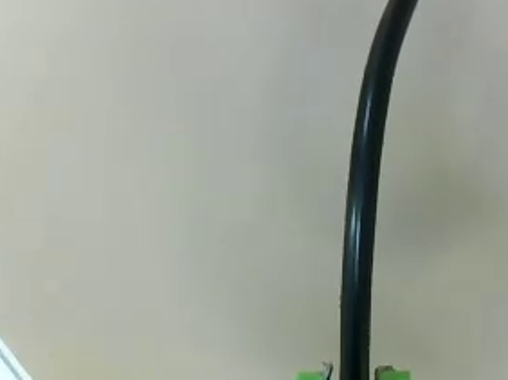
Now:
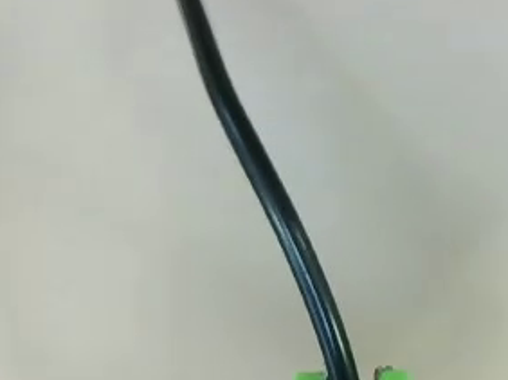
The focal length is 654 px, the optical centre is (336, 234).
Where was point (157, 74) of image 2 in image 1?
out of view
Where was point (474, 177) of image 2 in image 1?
out of view
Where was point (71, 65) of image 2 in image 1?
out of view
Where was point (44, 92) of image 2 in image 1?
out of view
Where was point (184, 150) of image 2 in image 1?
out of view
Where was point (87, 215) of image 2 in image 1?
out of view
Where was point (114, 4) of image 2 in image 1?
out of view
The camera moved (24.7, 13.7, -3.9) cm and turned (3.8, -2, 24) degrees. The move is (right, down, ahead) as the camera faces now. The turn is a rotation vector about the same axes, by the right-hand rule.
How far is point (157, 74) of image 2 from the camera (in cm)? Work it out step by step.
In image 1: out of view, so can't triangulate
Estimated depth ≈ 30.1 cm
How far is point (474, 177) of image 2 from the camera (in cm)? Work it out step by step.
In image 1: out of view, so can't triangulate
Estimated depth ≈ 29.6 cm
